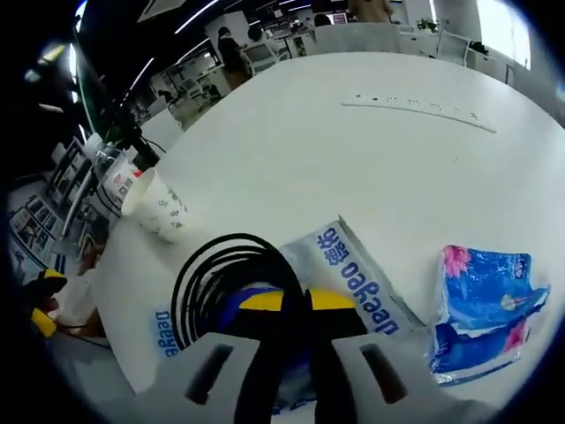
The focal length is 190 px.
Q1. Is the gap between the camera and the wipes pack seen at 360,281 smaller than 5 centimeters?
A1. no

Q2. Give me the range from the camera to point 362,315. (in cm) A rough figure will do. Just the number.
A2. 9

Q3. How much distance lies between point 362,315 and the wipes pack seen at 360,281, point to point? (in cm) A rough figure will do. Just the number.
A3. 2

